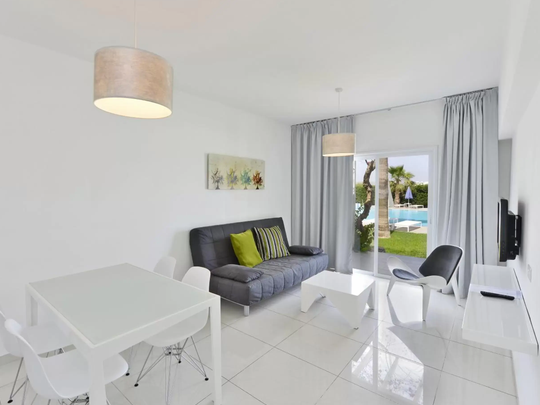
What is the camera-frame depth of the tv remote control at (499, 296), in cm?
209.8
